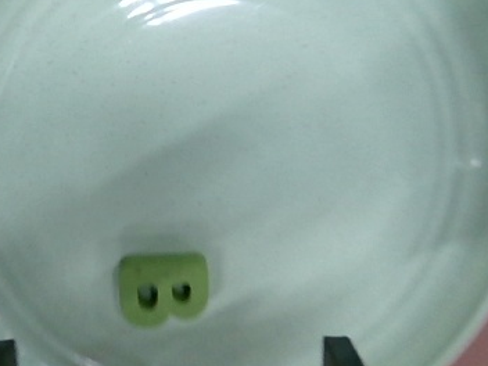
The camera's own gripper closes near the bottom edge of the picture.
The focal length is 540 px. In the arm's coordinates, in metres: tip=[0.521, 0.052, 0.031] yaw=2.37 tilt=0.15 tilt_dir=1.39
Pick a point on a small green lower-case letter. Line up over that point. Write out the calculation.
Small green lower-case letter: pixel (161, 286)
Where the gripper would land: (168, 310)
Error right in the picture ≈ -0.002 m
Error up in the picture ≈ 0.009 m
Picture right, in the arm's axes = (cos(yaw), sin(yaw)) = (cos(2.37), sin(2.37)) = (-0.717, 0.697)
Picture up, in the arm's axes = (-sin(yaw), cos(yaw)) = (-0.697, -0.717)
Move = error right * picture right + error up * picture up = -0.002 * (-0.717, 0.697) + 0.009 * (-0.697, -0.717) = (-0.005, -0.008) m
Target = tip + move = (0.521, 0.052) + (-0.005, -0.008) = (0.516, 0.044) m
Length of the move = sqrt((-0.005)^2 + (-0.008)^2) = 0.009 m
Already lined up (within 0.02 m)? 0.009 < 0.02, so yes
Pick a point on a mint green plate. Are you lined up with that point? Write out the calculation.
Mint green plate: pixel (228, 50)
Where the gripper would land: (168, 310)
Error right in the picture ≈ 0.022 m
Error up in the picture ≈ 0.087 m
Picture right, in the arm's axes = (cos(yaw), sin(yaw)) = (cos(2.37), sin(2.37)) = (-0.717, 0.697)
Picture up, in the arm's axes = (-sin(yaw), cos(yaw)) = (-0.697, -0.717)
Move = error right * picture right + error up * picture up = 0.022 * (-0.717, 0.697) + 0.087 * (-0.697, -0.717) = (-0.076, -0.047) m
Target = tip + move = (0.521, 0.052) + (-0.076, -0.047) = (0.445, 0.005) m
Length of the move = sqrt((-0.076)^2 + (-0.047)^2) = 0.089 m
Lined up (within 0.02 m)? 0.089 >= 0.02, so no
